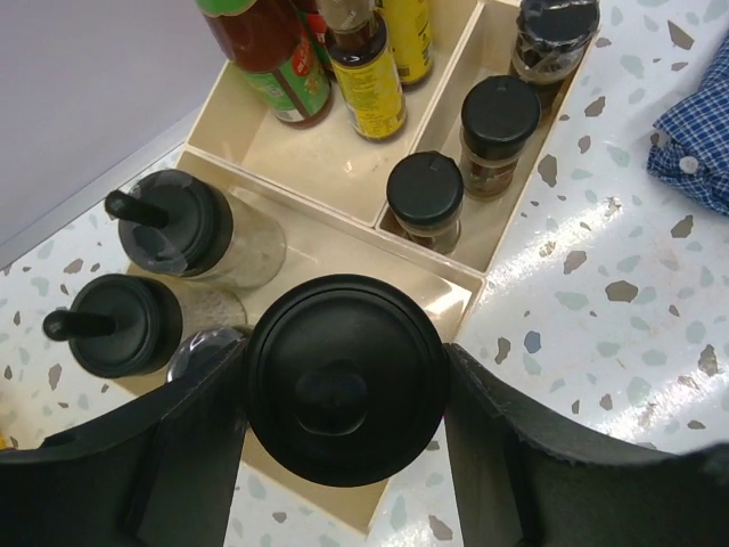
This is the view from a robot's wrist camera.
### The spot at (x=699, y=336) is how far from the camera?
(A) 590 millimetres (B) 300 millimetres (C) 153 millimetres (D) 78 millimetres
B

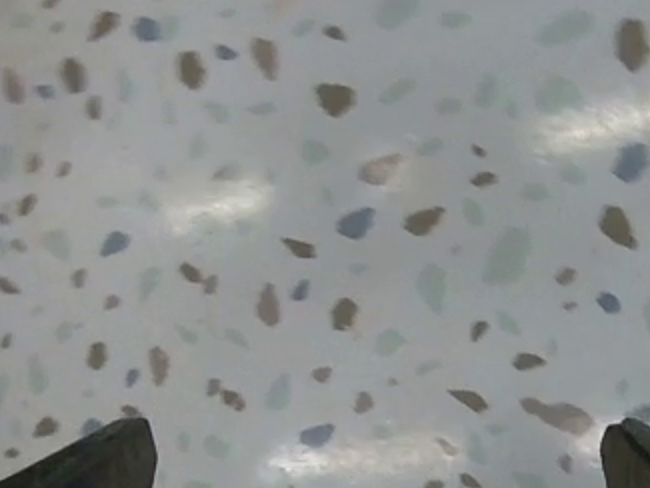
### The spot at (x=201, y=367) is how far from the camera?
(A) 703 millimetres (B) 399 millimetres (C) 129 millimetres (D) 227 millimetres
B

